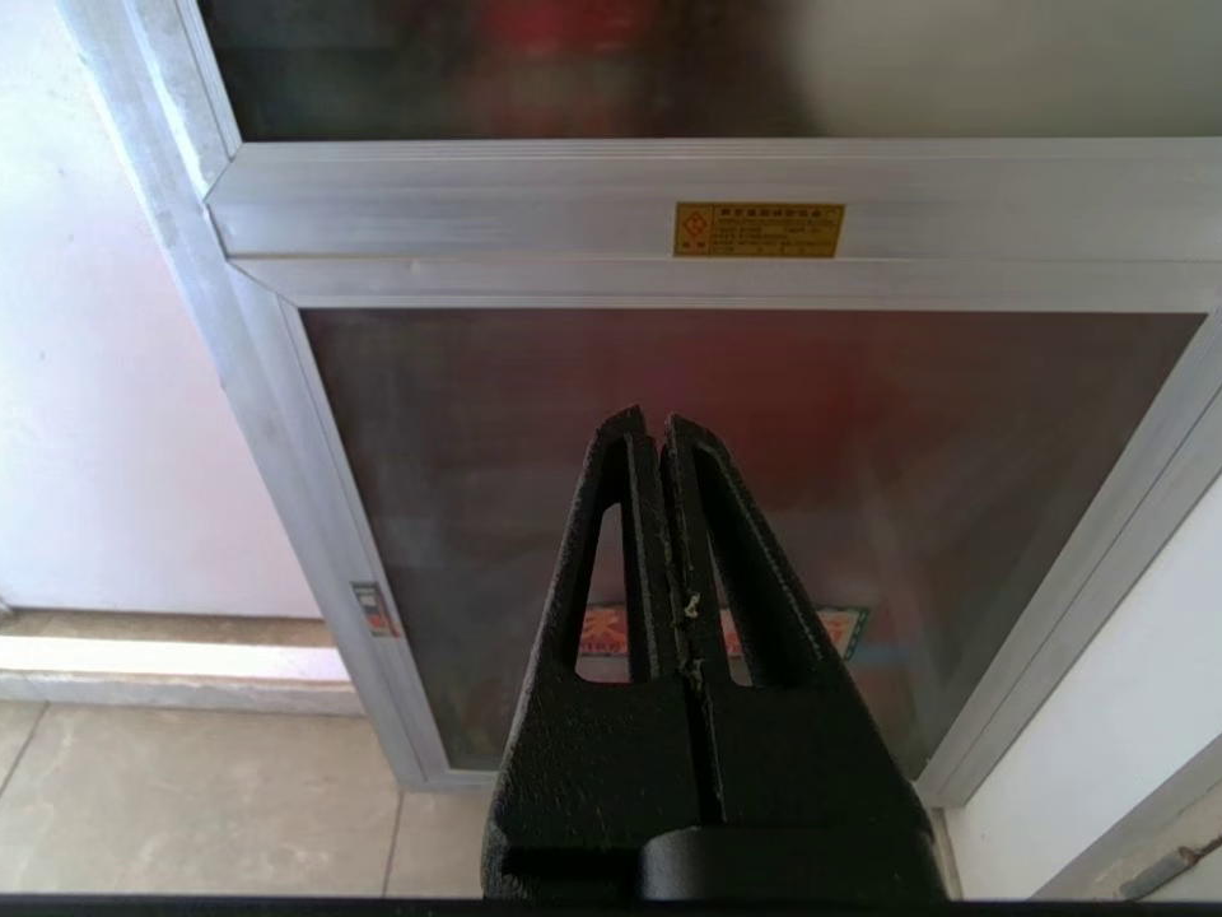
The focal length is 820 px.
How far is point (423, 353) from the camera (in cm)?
52.2
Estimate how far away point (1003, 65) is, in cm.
37.0
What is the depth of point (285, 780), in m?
1.184
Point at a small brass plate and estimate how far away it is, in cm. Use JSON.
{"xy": [760, 231], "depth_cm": 43.4}
